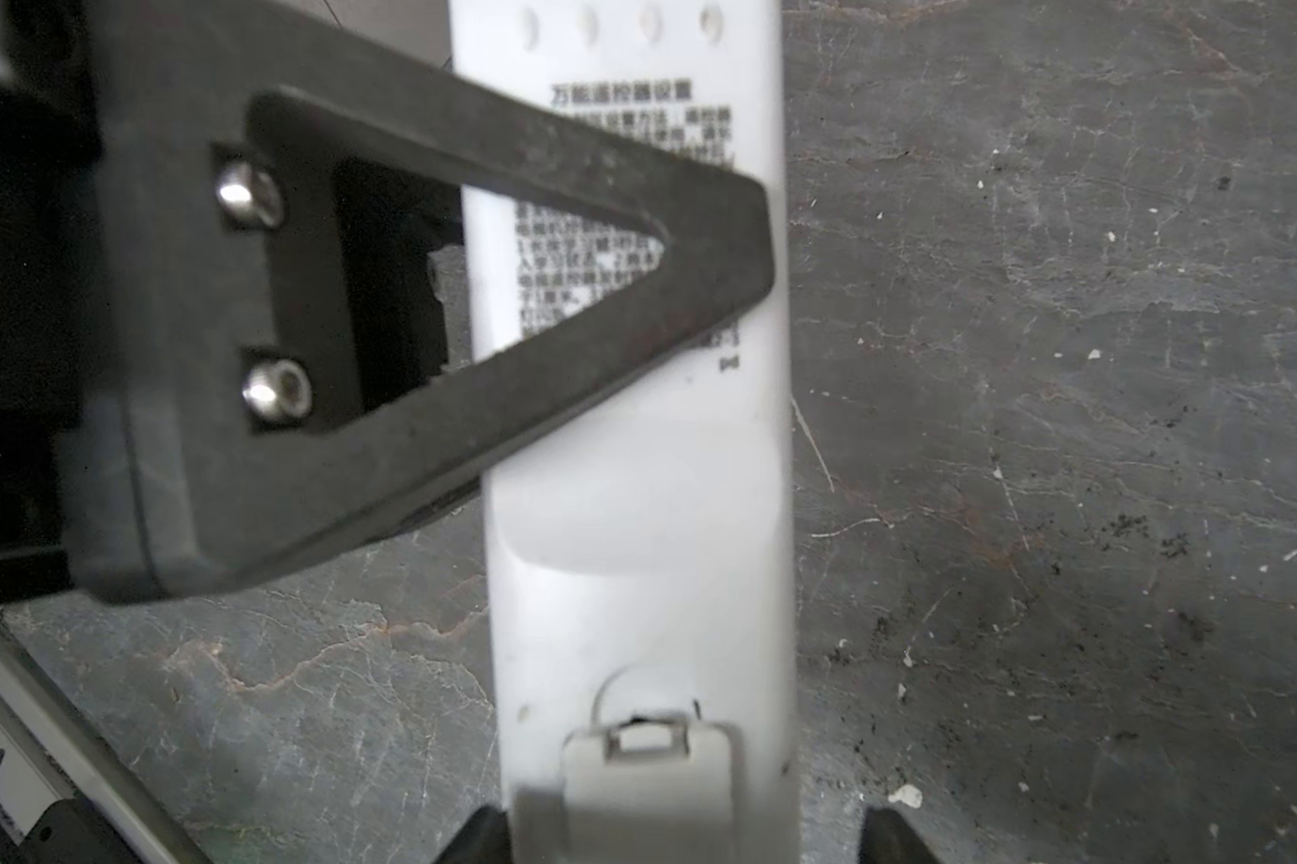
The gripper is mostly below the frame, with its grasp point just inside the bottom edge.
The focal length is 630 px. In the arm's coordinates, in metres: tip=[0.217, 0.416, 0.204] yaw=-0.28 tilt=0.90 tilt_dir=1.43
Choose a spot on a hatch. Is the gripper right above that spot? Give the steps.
Hatch: at (650, 839)
Going straight down, the gripper lands at: (681, 835)
Offset right in the image ~ -0.004 m
Offset up in the image ~ 0.000 m
Image right, in the arm's axes = (cos(yaw), sin(yaw)) = (cos(-0.28), sin(-0.28)) = (0.961, -0.276)
Image up, in the arm's axes = (-sin(yaw), cos(yaw)) = (0.276, 0.961)
Move = offset right * image right + offset up * image up = -0.004 * (0.961, -0.276) + 0.000 * (0.276, 0.961) = (-0.004, 0.001) m
New position = tip + move = (0.217, 0.416) + (-0.004, 0.001) = (0.213, 0.417) m
Distance to move = sqrt((-0.004)**2 + 0.001**2) = 0.004 m
Lined up (within 0.02 m)? 0.004 < 0.02, so yes
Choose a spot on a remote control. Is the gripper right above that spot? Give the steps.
Remote control: at (646, 536)
Going straight down, the gripper lands at: (681, 835)
Offset right in the image ~ -0.002 m
Offset up in the image ~ 0.039 m
Image right, in the arm's axes = (cos(yaw), sin(yaw)) = (cos(-0.28), sin(-0.28)) = (0.961, -0.276)
Image up, in the arm's axes = (-sin(yaw), cos(yaw)) = (0.276, 0.961)
Move = offset right * image right + offset up * image up = -0.002 * (0.961, -0.276) + 0.039 * (0.276, 0.961) = (0.009, 0.038) m
New position = tip + move = (0.217, 0.416) + (0.009, 0.038) = (0.226, 0.454) m
Distance to move = sqrt(0.009**2 + 0.038**2) = 0.039 m
Lined up (within 0.02 m)? 0.039 >= 0.02, so no
